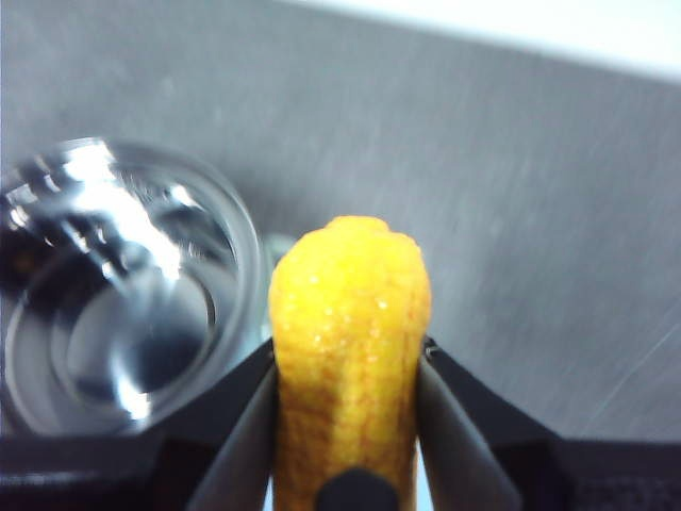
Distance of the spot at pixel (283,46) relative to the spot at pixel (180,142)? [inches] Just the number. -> 7.4
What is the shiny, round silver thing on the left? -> It is a metal bowl.
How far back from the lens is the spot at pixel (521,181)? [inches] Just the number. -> 20.1
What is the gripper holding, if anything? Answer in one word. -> Corn
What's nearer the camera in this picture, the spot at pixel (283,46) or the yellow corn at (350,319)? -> yellow corn at (350,319)
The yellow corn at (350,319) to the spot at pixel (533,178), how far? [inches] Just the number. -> 18.3
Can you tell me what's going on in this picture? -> A gripper is holding a bumpy yellow object that looks like corn above a grey surface, with a shiny metal bowl to the left.
